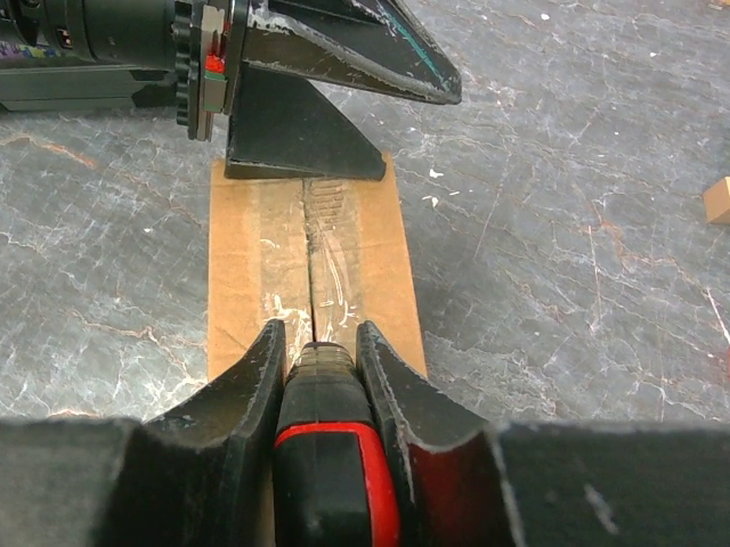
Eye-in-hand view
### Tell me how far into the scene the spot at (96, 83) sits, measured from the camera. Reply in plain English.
Somewhere near 37 centimeters.

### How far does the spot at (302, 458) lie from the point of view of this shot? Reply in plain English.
I'd say 8 centimeters.

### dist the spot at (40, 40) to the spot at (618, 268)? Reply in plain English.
Best guess: 37 centimeters.

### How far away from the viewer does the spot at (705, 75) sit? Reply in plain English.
It's roughly 44 centimeters from the lens.

